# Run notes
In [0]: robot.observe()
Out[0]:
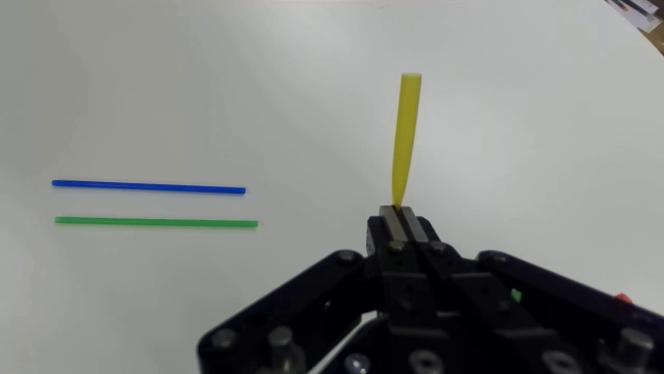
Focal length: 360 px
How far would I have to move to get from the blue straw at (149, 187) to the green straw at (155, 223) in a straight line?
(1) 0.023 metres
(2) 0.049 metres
2
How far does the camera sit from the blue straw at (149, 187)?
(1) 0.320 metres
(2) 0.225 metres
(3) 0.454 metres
3
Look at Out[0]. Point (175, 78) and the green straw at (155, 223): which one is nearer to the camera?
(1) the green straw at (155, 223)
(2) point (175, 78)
1
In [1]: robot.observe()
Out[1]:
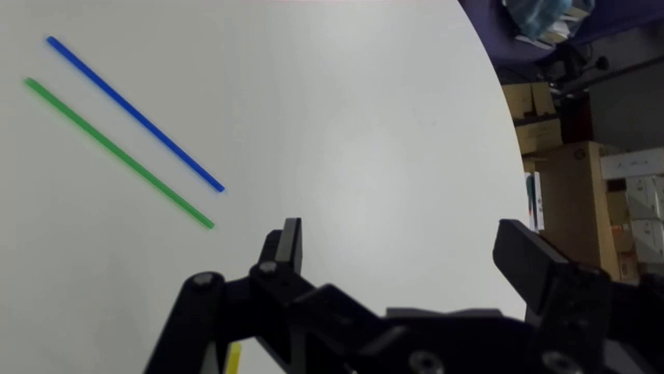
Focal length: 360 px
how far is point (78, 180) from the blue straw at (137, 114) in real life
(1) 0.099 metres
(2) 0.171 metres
1
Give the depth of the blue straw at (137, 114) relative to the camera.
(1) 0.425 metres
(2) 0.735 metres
1
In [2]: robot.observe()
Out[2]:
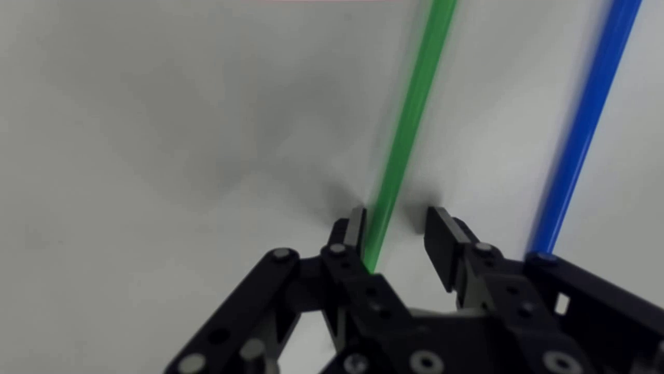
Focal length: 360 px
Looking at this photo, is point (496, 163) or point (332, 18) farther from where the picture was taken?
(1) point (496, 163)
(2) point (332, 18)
1
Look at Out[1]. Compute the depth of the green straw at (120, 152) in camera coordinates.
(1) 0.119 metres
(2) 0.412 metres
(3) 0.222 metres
2
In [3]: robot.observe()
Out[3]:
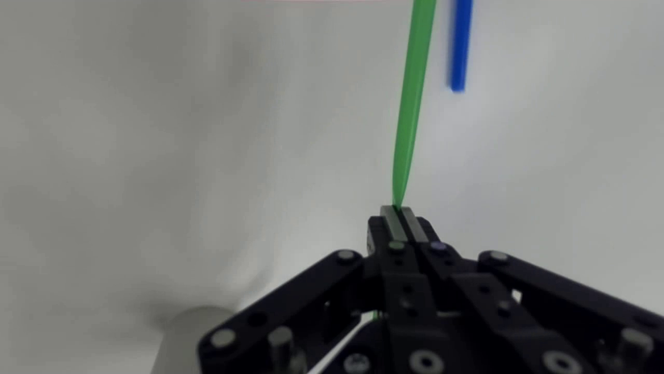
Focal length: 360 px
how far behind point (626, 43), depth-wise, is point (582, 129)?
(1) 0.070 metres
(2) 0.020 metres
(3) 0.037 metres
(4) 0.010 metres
3
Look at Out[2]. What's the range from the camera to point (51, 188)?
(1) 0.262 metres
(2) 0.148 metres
2
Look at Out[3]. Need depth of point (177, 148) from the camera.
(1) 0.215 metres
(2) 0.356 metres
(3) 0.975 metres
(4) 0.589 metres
1
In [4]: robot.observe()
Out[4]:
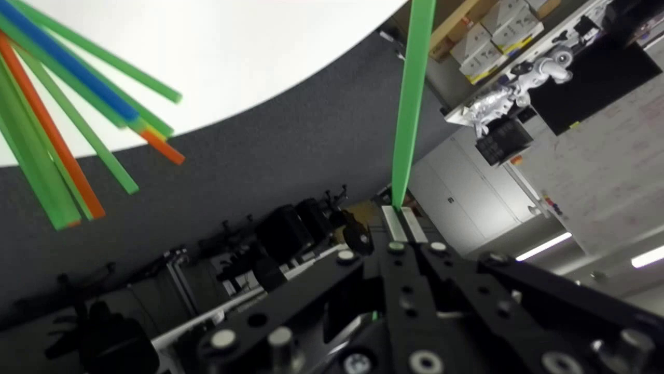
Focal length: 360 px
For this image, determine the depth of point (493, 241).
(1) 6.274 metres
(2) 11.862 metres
1
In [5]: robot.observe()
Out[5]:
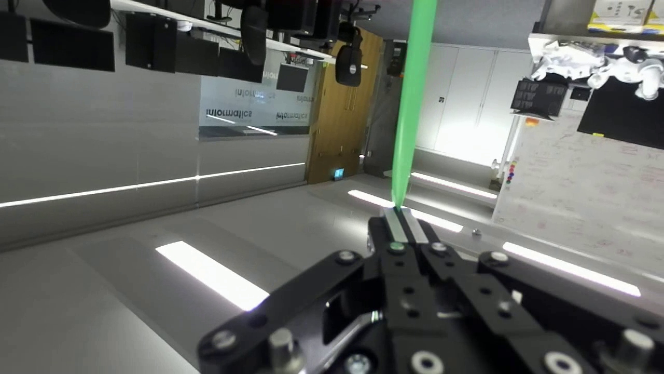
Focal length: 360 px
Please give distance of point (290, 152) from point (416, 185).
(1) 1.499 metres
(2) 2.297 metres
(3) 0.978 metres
2
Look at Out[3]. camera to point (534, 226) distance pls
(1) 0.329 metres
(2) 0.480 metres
1
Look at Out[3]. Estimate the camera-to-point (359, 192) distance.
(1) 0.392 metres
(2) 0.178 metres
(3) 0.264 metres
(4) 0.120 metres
3
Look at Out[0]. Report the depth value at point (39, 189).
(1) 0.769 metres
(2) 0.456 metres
2
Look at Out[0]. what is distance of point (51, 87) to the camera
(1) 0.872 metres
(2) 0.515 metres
2
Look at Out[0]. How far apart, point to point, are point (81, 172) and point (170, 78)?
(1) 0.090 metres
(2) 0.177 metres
2
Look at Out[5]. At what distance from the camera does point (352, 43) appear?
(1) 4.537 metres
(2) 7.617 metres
1
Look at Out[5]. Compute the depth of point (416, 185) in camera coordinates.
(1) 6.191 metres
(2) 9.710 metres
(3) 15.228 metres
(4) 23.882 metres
1
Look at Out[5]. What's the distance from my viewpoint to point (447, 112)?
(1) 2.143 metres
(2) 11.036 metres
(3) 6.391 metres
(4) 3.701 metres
3
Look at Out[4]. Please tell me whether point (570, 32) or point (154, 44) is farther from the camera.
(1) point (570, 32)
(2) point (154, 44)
1
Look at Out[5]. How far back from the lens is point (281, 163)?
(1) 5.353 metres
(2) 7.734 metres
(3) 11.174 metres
1
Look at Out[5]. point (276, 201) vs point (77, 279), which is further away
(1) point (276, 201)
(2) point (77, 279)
1
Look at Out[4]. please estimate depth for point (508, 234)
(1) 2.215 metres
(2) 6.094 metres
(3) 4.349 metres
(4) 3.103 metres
2
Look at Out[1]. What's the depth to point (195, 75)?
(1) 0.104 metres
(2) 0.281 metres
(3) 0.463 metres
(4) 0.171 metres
3
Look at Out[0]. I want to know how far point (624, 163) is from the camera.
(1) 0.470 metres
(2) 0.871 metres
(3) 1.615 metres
1
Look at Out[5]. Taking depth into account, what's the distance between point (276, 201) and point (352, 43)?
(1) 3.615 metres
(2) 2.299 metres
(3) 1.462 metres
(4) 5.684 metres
2
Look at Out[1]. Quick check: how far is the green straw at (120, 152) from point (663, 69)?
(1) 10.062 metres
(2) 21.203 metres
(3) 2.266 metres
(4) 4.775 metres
3
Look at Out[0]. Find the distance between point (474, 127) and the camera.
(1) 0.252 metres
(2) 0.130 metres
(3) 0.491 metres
3
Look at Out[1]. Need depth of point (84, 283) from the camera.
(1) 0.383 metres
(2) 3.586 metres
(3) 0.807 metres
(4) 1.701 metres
1
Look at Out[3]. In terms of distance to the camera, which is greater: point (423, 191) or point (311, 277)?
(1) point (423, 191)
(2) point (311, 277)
1
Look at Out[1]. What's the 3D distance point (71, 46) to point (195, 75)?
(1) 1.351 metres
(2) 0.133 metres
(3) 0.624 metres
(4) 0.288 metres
2
